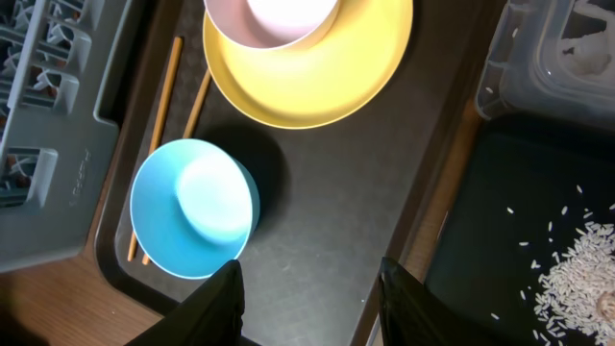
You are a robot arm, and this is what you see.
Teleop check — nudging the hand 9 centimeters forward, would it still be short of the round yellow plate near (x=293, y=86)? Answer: yep
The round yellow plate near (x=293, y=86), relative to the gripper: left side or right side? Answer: left
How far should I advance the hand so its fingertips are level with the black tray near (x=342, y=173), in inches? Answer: roughly 7.2 inches
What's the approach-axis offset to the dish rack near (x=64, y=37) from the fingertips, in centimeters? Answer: roughly 21.6 centimeters
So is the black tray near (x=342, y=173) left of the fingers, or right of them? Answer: right
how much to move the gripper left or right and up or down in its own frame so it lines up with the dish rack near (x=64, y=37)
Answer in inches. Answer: left: 8.2 inches, up: 2.6 inches
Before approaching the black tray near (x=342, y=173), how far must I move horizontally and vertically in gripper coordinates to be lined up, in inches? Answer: right: 1.3 inches, down: 1.8 inches
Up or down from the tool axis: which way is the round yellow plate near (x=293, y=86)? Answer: up
